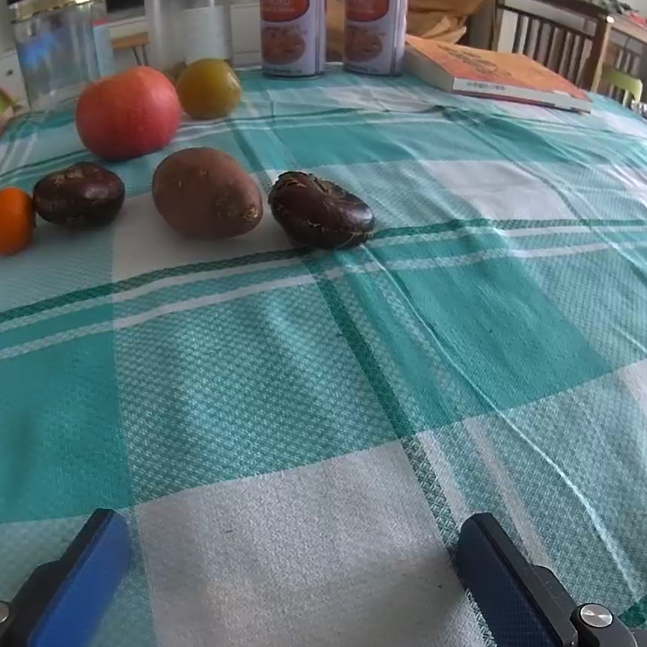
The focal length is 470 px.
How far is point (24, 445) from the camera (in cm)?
13.0
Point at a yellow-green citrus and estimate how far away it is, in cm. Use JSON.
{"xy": [207, 87], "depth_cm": 27.2}
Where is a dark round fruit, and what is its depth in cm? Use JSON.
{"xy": [79, 194], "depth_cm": 18.6}
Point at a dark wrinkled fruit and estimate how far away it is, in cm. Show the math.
Position in the image: (320, 208)
Opposite edges: (268, 191), (368, 237)
Apparent size = √((368 - 268)² + (237 - 191)²) = 110 px
Real size ≈ 4.4 cm
Depth = focal length × real size / apparent size = 470 × 4.4 / 110 = 18.8 cm
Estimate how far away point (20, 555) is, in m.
0.11
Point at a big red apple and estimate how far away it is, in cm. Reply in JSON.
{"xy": [128, 110], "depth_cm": 22.5}
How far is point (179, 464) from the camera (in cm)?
12.7
